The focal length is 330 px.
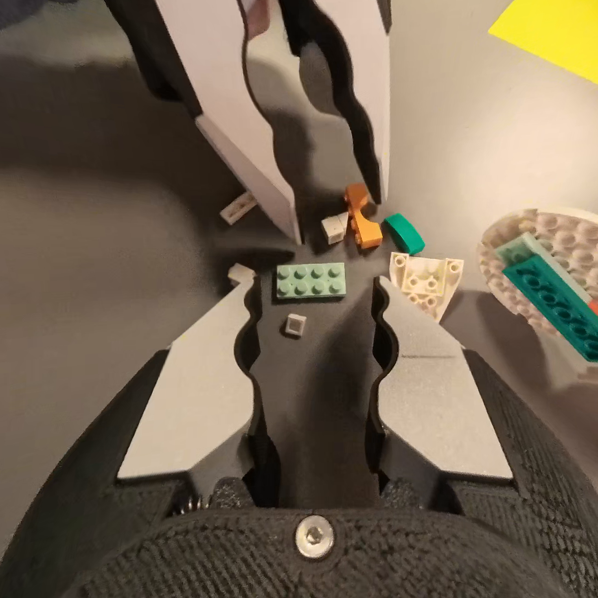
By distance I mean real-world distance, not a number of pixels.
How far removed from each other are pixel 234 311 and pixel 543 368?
0.132m

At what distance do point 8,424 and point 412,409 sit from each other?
17.2 cm

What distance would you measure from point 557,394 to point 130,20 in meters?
0.205

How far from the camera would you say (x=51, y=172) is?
19.2 cm

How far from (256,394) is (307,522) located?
1.30 inches

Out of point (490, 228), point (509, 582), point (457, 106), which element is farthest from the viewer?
point (457, 106)

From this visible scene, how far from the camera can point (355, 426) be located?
0.443ft

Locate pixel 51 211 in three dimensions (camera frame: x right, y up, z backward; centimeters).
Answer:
(-13.0, 4.5, -18.4)

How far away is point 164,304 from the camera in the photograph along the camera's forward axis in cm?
16.1

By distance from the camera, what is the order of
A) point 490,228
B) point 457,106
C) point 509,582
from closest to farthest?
point 509,582, point 490,228, point 457,106

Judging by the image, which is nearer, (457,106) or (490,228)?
(490,228)

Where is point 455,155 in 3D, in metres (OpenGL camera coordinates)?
(0.085, 0.076, -0.174)

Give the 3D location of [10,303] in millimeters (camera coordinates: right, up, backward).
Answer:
(-138, -3, -167)

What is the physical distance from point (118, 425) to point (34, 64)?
10.19 inches

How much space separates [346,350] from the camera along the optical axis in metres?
0.146

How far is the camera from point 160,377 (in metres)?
0.086

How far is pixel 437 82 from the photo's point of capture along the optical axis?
19.1 centimetres

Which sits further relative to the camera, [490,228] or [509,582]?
[490,228]

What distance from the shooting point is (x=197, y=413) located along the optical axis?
0.075m

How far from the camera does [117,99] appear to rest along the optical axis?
0.206 metres

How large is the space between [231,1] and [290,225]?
7.6cm

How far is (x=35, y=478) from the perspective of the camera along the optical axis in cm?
14.0
